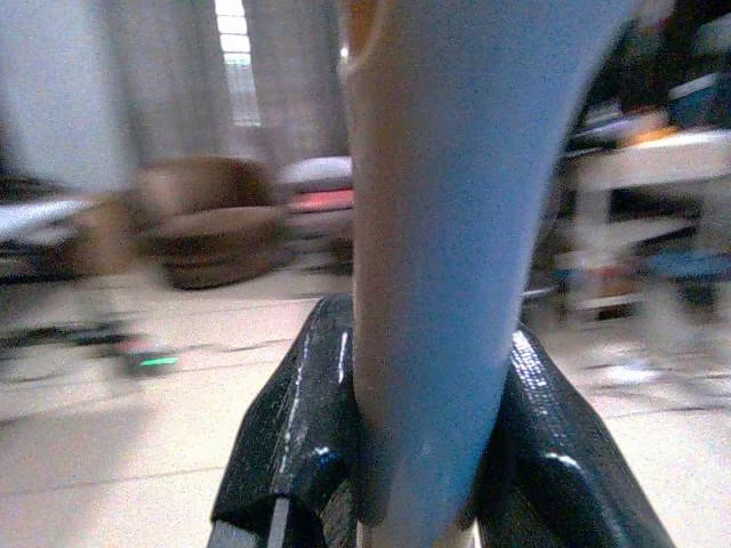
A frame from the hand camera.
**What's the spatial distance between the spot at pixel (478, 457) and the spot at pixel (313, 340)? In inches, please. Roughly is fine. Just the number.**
1

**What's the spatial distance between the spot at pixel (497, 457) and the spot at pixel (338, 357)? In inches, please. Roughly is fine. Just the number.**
1

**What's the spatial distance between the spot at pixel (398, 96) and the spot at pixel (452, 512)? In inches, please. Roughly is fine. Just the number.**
2

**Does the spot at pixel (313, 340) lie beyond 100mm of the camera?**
no

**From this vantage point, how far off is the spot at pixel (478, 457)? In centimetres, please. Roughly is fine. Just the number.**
7

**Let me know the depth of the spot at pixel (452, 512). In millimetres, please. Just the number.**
68

